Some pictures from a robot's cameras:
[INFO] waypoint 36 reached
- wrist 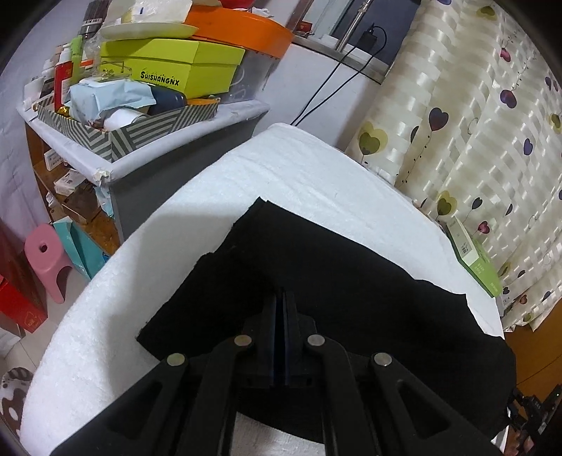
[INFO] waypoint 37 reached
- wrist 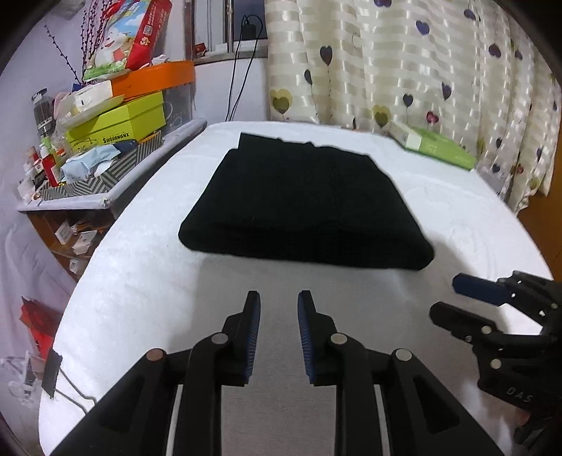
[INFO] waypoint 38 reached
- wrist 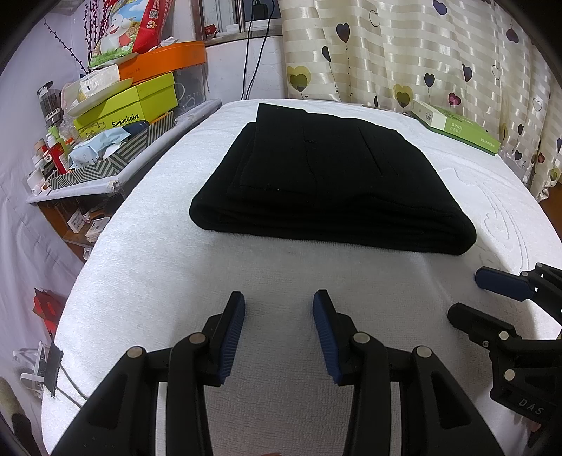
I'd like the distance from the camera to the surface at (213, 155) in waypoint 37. 32.5 centimetres.
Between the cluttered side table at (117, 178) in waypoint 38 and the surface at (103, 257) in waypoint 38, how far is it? 19.8 centimetres.
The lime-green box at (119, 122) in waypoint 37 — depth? 31.7 centimetres.
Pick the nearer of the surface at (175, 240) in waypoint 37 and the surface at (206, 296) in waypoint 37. The surface at (206, 296) in waypoint 37.
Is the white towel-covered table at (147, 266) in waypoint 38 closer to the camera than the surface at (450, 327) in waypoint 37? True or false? False.
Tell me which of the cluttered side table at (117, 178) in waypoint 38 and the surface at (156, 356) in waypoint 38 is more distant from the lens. The cluttered side table at (117, 178) in waypoint 38.
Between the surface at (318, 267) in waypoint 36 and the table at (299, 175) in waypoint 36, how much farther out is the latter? 9.5 centimetres.
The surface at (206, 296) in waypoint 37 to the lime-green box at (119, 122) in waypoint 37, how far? 44.1 centimetres.
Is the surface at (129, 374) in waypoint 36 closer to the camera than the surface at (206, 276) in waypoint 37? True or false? True.
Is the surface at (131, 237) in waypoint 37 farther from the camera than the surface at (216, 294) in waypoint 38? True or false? True.
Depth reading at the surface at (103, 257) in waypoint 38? 14.8 centimetres.
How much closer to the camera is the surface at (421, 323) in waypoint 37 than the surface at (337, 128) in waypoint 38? 6.7 centimetres.
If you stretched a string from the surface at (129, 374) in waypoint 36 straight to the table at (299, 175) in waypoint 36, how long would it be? 25.3 centimetres.
